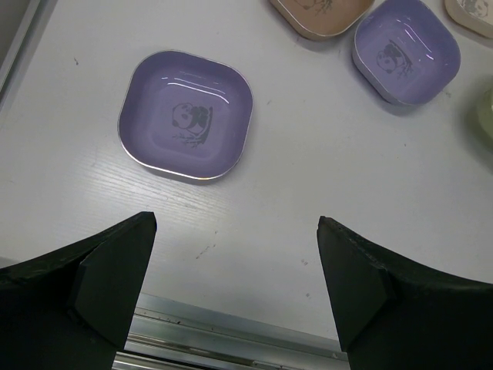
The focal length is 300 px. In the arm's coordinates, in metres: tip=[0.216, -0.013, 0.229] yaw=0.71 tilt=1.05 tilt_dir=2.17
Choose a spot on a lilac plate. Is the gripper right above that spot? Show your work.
Lilac plate: at (186, 116)
Spot straight below the gripper: (207, 229)
Error right in the picture: about -0.030 m
Error up in the picture: about 0.140 m
Picture right, in the arm's axes = (cos(yaw), sin(yaw)) = (cos(0.71), sin(0.71)) = (0.758, 0.652)
Picture up, in the arm's axes = (-sin(yaw), cos(yaw)) = (-0.652, 0.758)
Move = error right * picture right + error up * picture up = -0.030 * (0.758, 0.652) + 0.140 * (-0.652, 0.758) = (-0.114, 0.087) m
New position = tip + move = (0.216, -0.013) + (-0.114, 0.087) = (0.102, 0.074) m
Length of the move = sqrt((-0.114)^2 + 0.087^2) = 0.143 m
Lined up (within 0.02 m)? 0.143 >= 0.02, so no
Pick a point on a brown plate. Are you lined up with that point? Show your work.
Brown plate: at (319, 19)
Spot straight below the gripper: (207, 229)
Error right in the picture: about 0.148 m
Error up in the picture: about 0.297 m
Picture right, in the arm's axes = (cos(yaw), sin(yaw)) = (cos(0.71), sin(0.71)) = (0.758, 0.652)
Picture up, in the arm's axes = (-sin(yaw), cos(yaw)) = (-0.652, 0.758)
Move = error right * picture right + error up * picture up = 0.148 * (0.758, 0.652) + 0.297 * (-0.652, 0.758) = (-0.081, 0.322) m
New position = tip + move = (0.216, -0.013) + (-0.081, 0.322) = (0.135, 0.309) m
Length of the move = sqrt((-0.081)^2 + 0.322^2) = 0.332 m
Lined up (within 0.02 m)? 0.332 >= 0.02, so no
